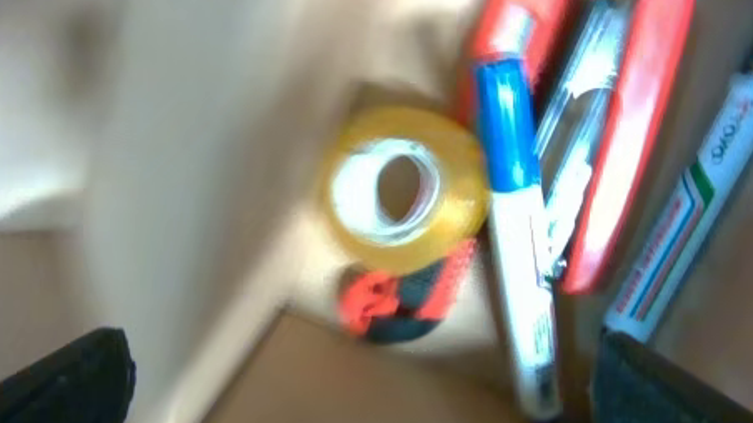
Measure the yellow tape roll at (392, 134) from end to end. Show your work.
Real size ≈ 5.6 cm
Opposite edges: (405, 109), (405, 273)
Size in the image = 273 − 109 = 164 px
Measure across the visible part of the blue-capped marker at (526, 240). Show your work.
Real size ≈ 1.9 cm
Opposite edges: (491, 244), (547, 238)
Size in the image = √((547 − 491)² + (244 − 238)²) = 56 px
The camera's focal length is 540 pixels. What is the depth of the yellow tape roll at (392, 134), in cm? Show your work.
Depth = focal length × real size ÷ size in the image = 540 × 5.6 ÷ 164 = 18.4 cm
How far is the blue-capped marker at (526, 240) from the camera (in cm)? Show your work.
Depth = focal length × real size ÷ size in the image = 540 × 1.9 ÷ 56 = 18.3 cm
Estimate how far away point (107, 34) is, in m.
0.21
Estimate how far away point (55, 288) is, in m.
0.24
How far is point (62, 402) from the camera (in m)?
0.08
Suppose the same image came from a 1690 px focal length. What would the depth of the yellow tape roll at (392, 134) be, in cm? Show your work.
Depth = focal length × real size ÷ size in the image = 1690 × 5.6 ÷ 164 = 57.7 cm
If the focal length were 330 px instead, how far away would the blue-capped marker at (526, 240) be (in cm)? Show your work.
Depth = focal length × real size ÷ size in the image = 330 × 1.9 ÷ 56 = 11.2 cm
